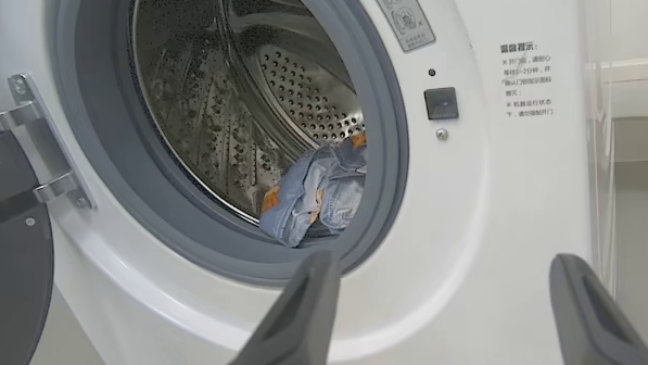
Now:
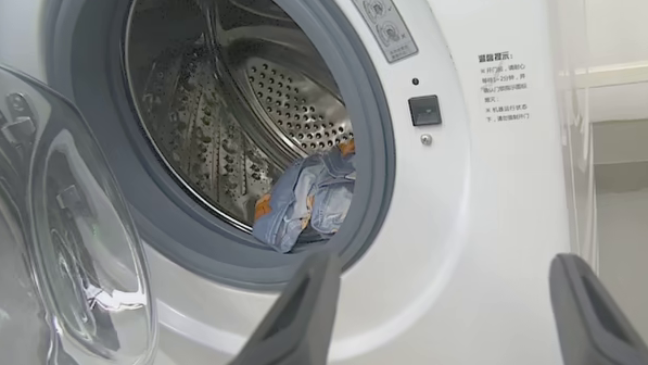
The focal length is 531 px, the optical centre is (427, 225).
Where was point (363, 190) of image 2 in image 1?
[374, 185]
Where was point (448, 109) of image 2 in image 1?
[466, 102]
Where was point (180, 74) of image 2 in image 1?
[191, 61]
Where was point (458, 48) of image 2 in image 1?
[478, 37]
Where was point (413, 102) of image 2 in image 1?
[428, 94]
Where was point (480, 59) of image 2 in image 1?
[502, 49]
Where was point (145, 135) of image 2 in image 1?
[153, 122]
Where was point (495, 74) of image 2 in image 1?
[518, 66]
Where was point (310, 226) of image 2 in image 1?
[319, 221]
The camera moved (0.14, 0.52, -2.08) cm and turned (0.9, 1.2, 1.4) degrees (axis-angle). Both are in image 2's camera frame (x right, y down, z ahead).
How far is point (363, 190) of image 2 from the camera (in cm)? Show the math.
Match in image 1: (374, 185)
Lens distortion: small
Without the rotation = (374, 185) rotated by (-0.9, -1.2, -1.4) degrees = (362, 195)
Parallax in y = 195 - 190 = 5 px, too small to triangulate
Depth ~ 43.7 cm
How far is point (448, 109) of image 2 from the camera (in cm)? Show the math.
Match in image 1: (466, 102)
Lens distortion: small
Without the rotation = (466, 102) rotated by (-0.9, -1.2, -1.4) degrees = (452, 110)
Parallax in x = 452 - 448 = 4 px, too small to triangulate
Depth ~ 38.2 cm
